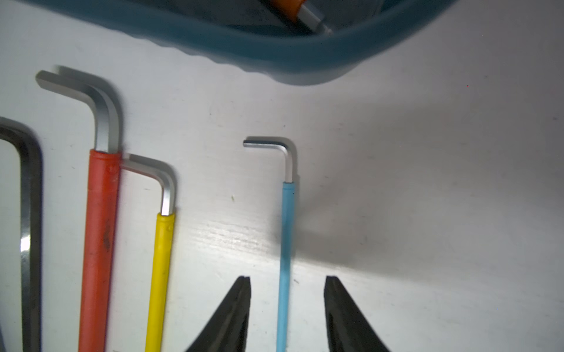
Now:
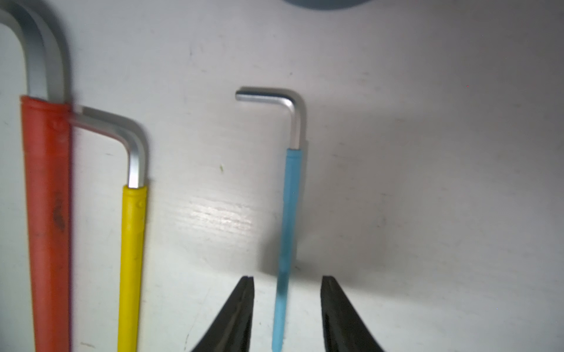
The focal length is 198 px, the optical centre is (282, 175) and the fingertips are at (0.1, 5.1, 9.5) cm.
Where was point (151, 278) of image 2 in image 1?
[175, 291]
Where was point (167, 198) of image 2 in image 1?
[190, 222]
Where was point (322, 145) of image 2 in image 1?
[310, 178]
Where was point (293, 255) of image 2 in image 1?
[292, 269]
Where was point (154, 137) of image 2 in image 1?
[182, 175]
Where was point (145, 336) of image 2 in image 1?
[167, 344]
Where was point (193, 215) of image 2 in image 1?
[209, 236]
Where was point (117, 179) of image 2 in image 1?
[151, 208]
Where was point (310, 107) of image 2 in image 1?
[300, 150]
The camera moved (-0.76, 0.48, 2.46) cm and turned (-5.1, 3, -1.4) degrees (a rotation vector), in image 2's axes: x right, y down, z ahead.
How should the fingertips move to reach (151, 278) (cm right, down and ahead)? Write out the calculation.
Match in image 1: (175, 291)
Lens distortion: small
Corrected for the turn = (175, 291) rotated by (5.1, -3, 1.4) degrees = (164, 269)
Parallax in x = 164 - 151 = 13 px
Pixels from centre = 164 - 282 = -118 px
Depth = (focal length × move right - pixels from centre × move ahead) / parallax = (198 × (-0.76) - (-118) × 2.46) / 13 = (-150.48 - (-290.28)) / 13 = 139.8 / 13 = 10.8 cm
Right of the camera ≈ -7.2 cm
Down from the camera ≈ 5.3 cm
From the fingertips = (right, down, depth) - fingertips = (-7.2, 5.3, 10.8) - (0.1, 5.1, 9.5) = (-7.3, 0.2, 1.3) cm
Between the fingers? no
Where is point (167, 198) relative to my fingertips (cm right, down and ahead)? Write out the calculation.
Match in image 1: (190, 222)
Lens distortion: small
Corrected for the turn = (190, 222) rotated by (5.1, -3, 1.4) degrees = (178, 202)
Parallax in x = 178 - 167 = 11 px
Pixels from centre = 178 - 282 = -104 px
Depth = (focal length × move right - pixels from centre × move ahead) / parallax = (198 × (-0.76) - (-104) × 2.46) / 11 = (-150.48 - (-255.84)) / 11 = 105.36 / 11 = 9.6 cm
Right of the camera = (x - centre x) × depth / focal length = (167 - 282) × 9.6 / 198 = -5.6 cm
Down from the camera = (y - centre y) × depth / focal length = (198 - 175) × 9.6 / 198 = 1.1 cm
From the fingertips = (right, down, depth) - fingertips = (-5.6, 1.1, 9.6) - (0.1, 5.1, 9.5) = (-5.7, -4.0, 0.1) cm
Between the fingers? no
